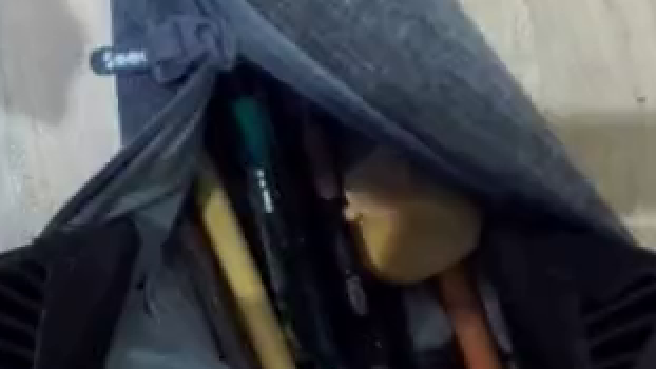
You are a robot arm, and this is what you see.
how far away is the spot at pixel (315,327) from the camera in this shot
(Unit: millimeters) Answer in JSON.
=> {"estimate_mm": 236}
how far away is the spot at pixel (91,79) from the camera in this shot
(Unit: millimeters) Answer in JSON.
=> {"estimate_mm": 273}
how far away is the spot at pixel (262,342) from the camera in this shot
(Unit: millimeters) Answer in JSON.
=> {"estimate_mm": 237}
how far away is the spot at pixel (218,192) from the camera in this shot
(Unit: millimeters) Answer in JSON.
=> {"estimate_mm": 232}
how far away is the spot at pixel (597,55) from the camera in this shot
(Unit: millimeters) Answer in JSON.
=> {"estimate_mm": 248}
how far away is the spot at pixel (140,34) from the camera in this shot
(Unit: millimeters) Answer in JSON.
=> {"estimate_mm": 205}
